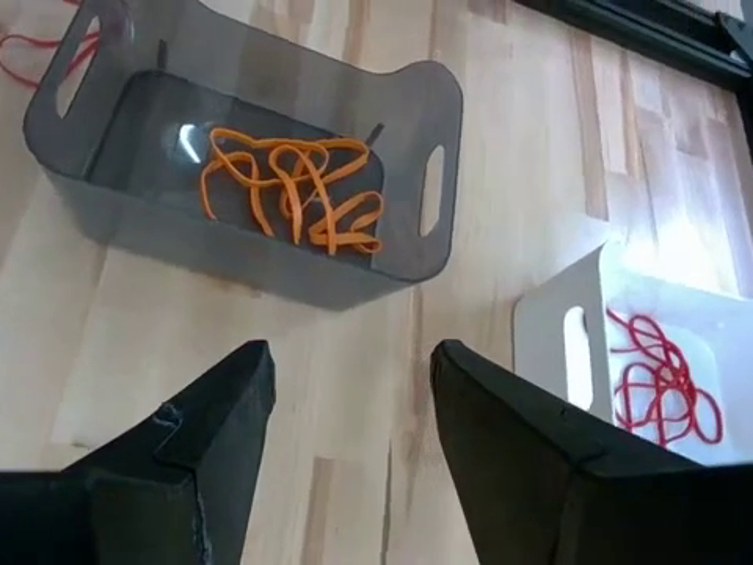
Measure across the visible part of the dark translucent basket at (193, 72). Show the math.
Actual size ≈ 19.6 cm
Opposite edges: (34, 96), (453, 203)
Apparent size = √((453 - 34)² + (203 - 96)²) = 432 px
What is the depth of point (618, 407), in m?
0.338
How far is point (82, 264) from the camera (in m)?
0.270
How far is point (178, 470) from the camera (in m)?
0.058
